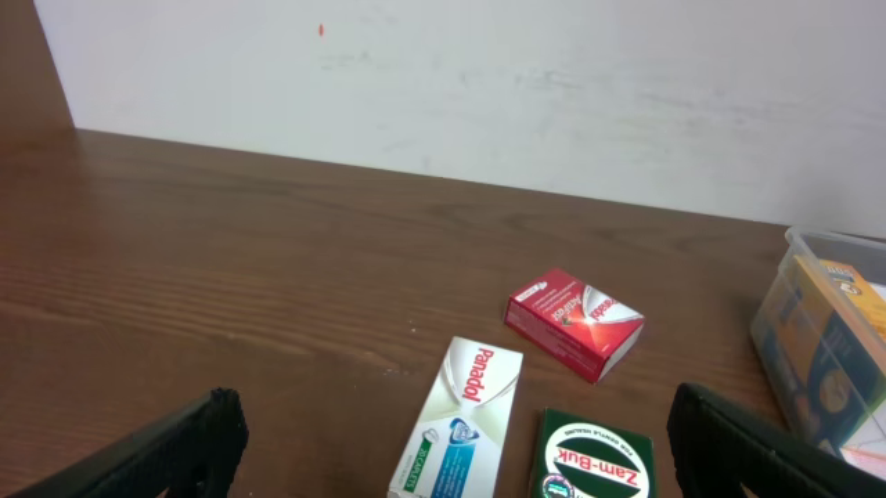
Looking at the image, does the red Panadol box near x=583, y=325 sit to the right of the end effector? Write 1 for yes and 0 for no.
1
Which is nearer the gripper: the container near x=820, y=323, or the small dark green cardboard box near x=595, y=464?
the small dark green cardboard box
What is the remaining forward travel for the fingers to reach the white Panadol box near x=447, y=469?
approximately 8.7 centimeters
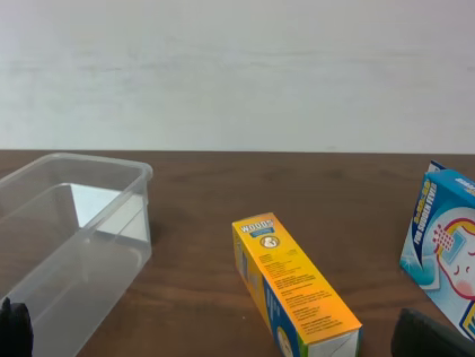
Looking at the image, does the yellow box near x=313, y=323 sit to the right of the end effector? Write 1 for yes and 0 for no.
1
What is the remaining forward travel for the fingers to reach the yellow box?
approximately 11.0 centimeters
